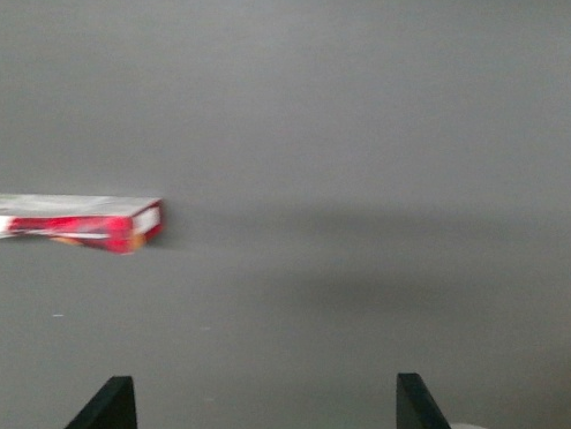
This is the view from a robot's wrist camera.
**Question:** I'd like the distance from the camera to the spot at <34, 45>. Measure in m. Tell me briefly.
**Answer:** Roughly 0.512m from the viewpoint.

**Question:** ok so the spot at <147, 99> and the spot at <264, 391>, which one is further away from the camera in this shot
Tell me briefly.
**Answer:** It's the spot at <264, 391>.

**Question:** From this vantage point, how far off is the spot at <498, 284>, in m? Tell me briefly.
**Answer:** 0.555m.

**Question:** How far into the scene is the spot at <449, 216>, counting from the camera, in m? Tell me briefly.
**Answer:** 0.537m, roughly.

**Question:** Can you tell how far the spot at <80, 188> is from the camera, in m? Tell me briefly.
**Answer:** It's 0.552m away.

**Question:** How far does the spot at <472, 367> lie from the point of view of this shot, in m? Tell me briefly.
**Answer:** The camera is 0.587m from the spot at <472, 367>.

